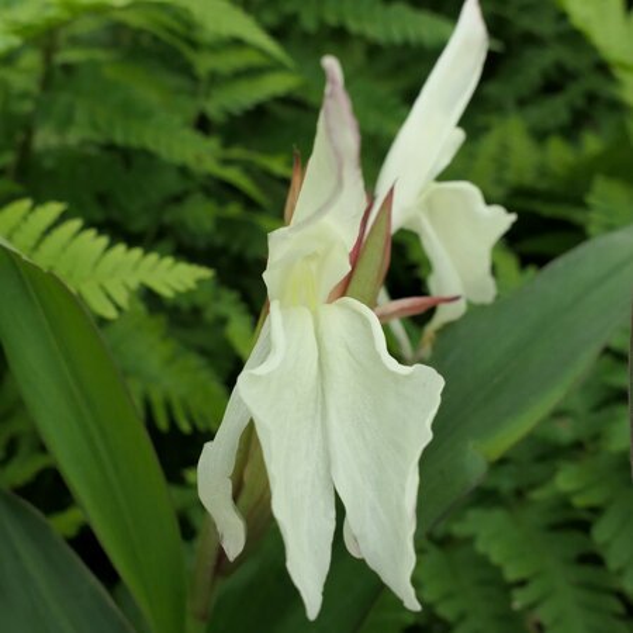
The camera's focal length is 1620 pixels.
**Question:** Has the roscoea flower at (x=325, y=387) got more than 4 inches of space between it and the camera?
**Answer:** Yep

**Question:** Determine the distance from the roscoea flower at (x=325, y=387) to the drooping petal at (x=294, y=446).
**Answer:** Roughly 0.5 inches in a straight line.

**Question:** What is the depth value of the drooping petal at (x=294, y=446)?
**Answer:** The drooping petal at (x=294, y=446) sits about 9.7 inches away.

